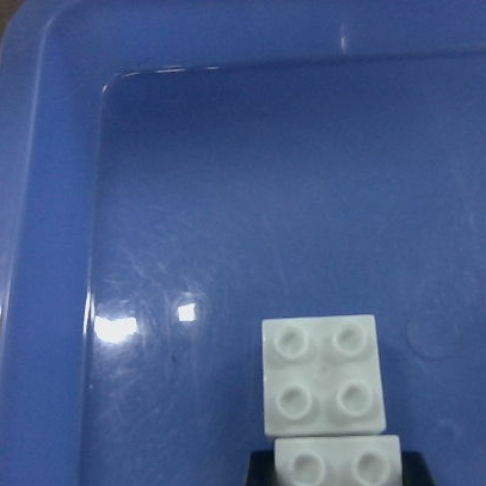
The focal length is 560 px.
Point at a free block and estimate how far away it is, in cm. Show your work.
Location: (323, 374)
Endpoints: (320, 316), (325, 434)
Apparent span = √((325 − 320)² + (434 − 316)²) = 118 px
Actual span ≈ 3.2 cm
Distance from the camera = focal length × actual span ÷ apparent span = 560 × 3.2 ÷ 118 = 15.2 cm
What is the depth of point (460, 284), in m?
0.182
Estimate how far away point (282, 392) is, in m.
0.149
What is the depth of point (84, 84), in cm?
20.6
